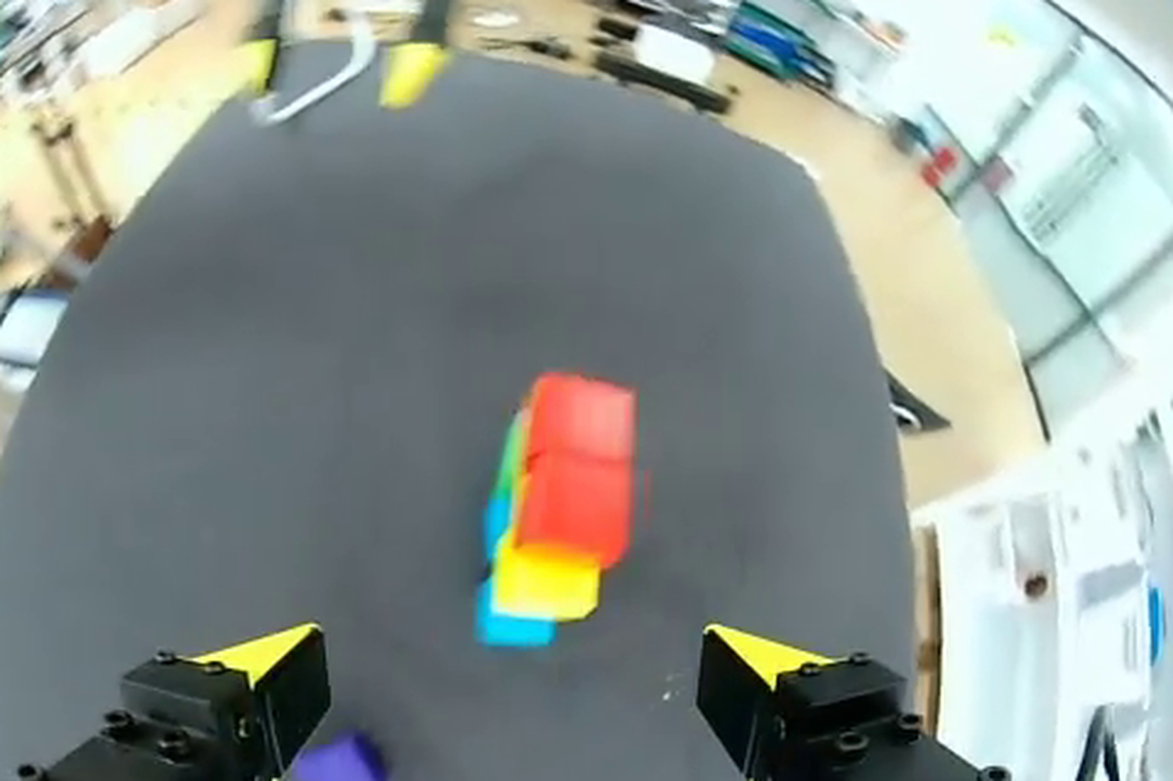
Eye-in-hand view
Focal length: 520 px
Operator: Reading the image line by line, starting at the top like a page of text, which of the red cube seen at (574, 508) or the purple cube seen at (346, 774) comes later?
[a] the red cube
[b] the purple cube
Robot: [b] the purple cube
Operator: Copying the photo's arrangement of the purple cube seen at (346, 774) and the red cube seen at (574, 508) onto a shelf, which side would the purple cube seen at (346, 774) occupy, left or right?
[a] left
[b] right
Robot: [a] left
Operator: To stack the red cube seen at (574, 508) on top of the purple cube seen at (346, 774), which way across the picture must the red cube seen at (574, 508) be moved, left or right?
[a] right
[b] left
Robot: [b] left
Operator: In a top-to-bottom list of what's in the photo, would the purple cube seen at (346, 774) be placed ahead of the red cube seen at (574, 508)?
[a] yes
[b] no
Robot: [b] no
